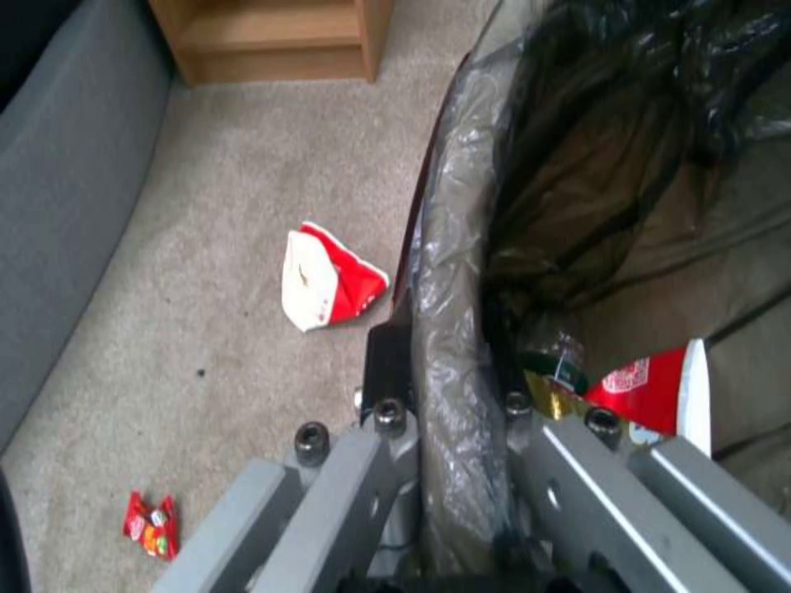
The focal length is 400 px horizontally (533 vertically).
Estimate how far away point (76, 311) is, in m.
0.572
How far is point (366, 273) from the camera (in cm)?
53.1
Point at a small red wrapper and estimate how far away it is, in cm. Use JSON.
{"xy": [150, 525], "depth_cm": 43.6}
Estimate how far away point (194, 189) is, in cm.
68.7
